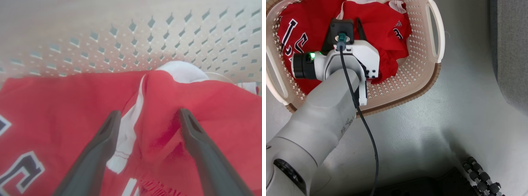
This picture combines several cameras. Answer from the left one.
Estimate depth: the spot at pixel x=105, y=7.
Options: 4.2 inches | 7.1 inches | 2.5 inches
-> 4.2 inches
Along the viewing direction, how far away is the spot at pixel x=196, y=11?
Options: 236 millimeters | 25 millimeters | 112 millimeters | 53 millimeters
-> 112 millimeters
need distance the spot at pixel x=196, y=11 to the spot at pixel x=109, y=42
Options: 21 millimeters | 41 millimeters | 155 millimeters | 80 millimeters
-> 80 millimeters
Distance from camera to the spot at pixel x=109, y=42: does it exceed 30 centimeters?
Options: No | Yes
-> No
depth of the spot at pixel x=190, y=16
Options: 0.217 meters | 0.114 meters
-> 0.114 meters
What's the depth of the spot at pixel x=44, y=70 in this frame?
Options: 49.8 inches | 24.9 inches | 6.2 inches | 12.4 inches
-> 6.2 inches
